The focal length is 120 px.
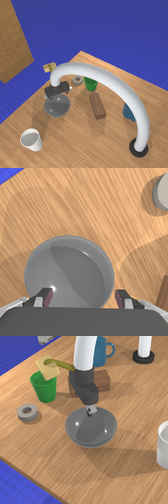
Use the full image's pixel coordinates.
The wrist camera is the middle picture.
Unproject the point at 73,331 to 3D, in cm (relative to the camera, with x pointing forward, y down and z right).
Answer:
(7.3, 4.7, -0.7)

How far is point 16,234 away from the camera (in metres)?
0.250

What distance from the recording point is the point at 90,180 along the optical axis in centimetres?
22.8

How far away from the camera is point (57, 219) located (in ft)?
0.796

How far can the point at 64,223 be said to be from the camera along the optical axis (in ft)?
0.801

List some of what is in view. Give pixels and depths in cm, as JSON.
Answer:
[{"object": "bowl", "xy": [70, 272], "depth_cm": 26.0}]

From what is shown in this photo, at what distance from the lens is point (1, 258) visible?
260 mm

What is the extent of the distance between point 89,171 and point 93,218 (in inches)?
3.24

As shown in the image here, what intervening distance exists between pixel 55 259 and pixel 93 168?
186 millimetres

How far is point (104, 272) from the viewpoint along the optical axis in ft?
0.763

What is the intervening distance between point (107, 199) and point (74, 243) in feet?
0.346

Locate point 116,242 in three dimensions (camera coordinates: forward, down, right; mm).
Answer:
(250, -20, 67)

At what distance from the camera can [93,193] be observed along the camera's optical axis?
232mm

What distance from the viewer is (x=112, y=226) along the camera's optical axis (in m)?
0.244
